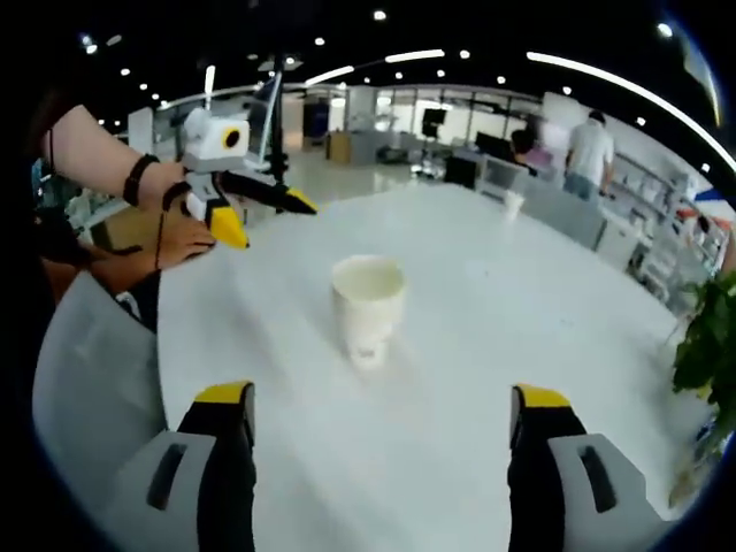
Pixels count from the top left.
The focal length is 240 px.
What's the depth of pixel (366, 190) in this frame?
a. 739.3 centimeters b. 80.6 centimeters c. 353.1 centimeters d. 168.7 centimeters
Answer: c
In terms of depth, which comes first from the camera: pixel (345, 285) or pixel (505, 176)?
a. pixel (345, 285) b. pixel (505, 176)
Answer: a
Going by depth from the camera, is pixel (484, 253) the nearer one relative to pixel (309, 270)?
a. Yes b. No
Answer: b
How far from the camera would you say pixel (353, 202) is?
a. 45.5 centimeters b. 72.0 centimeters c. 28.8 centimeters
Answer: b
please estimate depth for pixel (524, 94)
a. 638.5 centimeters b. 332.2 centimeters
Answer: b
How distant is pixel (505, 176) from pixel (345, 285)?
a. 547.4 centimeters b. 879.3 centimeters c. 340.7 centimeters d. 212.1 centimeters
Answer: d
